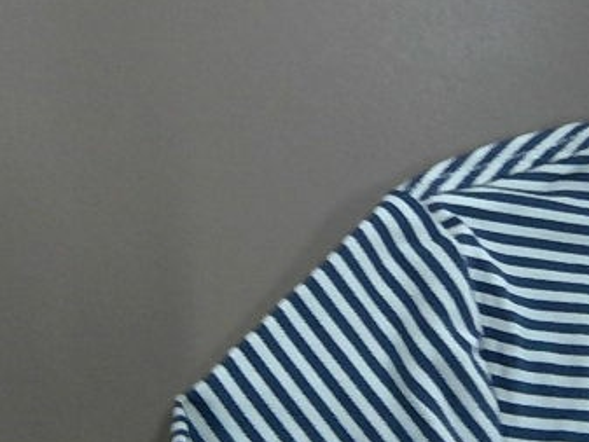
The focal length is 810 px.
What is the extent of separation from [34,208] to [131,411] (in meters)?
0.062

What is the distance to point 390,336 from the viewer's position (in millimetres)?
226

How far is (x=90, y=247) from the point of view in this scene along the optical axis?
0.739 feet

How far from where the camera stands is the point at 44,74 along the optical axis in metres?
0.237

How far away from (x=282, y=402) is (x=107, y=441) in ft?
0.151

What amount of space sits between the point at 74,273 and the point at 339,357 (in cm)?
7.6

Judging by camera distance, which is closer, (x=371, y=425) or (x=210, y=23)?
(x=371, y=425)

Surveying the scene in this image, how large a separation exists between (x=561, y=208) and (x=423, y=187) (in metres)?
0.044

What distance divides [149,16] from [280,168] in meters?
0.062

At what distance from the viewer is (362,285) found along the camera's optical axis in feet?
0.748

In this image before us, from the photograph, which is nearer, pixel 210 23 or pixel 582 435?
pixel 582 435

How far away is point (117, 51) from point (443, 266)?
0.114 meters

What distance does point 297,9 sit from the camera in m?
0.256

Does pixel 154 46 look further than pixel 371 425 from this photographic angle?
Yes

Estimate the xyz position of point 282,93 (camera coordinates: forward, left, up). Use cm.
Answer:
(24.7, 0.4, 3.9)

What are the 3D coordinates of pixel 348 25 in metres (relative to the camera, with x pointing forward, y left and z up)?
(0.258, -0.017, 0.062)

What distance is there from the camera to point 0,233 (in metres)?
0.222

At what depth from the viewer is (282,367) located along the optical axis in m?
0.218

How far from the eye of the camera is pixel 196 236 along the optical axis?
0.757 ft

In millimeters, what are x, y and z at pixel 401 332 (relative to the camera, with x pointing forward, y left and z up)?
(225, -30, -31)

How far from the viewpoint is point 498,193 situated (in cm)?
24.2
